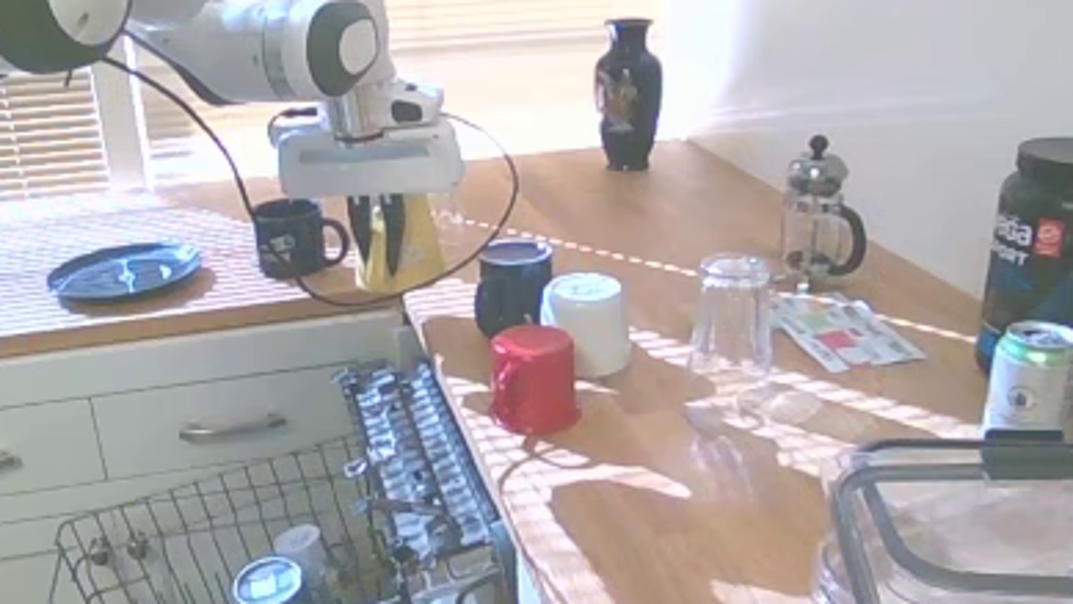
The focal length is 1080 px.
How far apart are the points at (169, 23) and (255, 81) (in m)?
0.18
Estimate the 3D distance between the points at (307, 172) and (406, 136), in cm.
12.2
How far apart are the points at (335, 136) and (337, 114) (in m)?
0.04
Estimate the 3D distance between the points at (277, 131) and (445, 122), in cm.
18.4
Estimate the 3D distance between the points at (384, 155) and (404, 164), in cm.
2.2
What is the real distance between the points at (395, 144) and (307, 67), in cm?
17.3
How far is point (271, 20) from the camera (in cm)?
97.5
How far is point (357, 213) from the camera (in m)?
1.17
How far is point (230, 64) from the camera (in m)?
1.00
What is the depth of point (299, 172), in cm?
115.4
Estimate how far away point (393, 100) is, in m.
1.08
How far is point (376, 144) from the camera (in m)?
1.12
